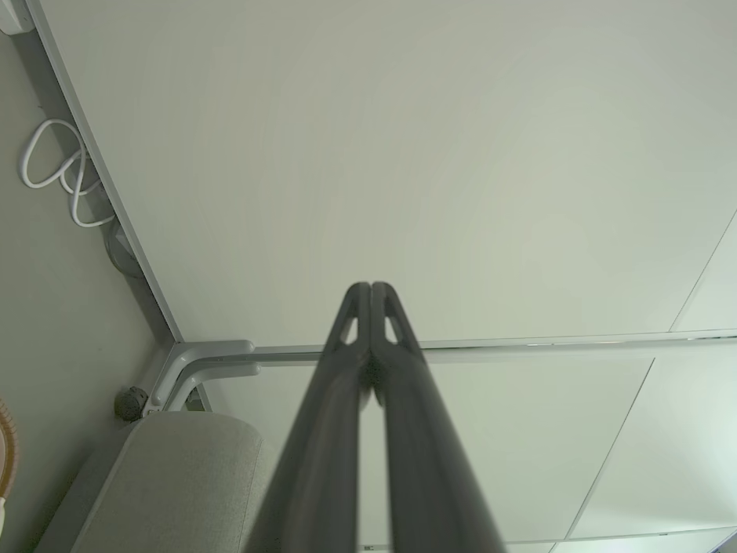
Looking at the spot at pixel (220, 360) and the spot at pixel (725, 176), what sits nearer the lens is the spot at pixel (725, 176).
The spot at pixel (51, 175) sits 64.0 centimeters from the camera.
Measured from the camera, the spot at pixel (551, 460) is 118.7 centimeters away.
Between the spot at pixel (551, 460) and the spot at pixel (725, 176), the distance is 93.6 centimeters.
